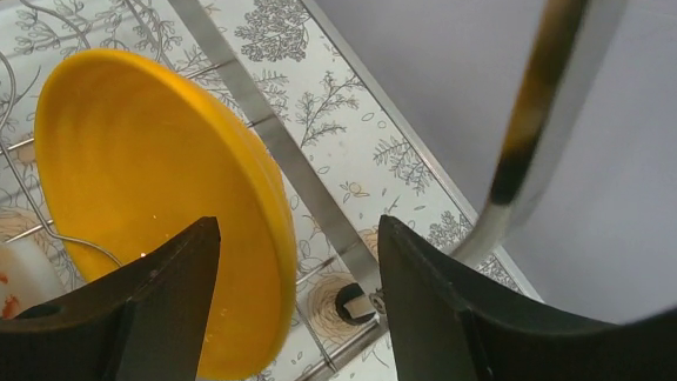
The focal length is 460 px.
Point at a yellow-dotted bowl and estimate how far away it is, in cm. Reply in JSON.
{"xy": [142, 156], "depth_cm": 17.3}
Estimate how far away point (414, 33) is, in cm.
32.7
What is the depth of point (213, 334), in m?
0.171
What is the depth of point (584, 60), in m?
0.102
